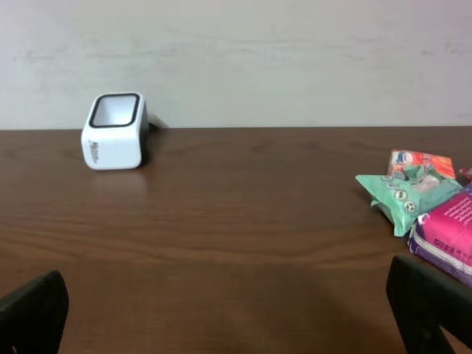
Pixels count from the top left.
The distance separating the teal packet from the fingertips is 31.6 cm.
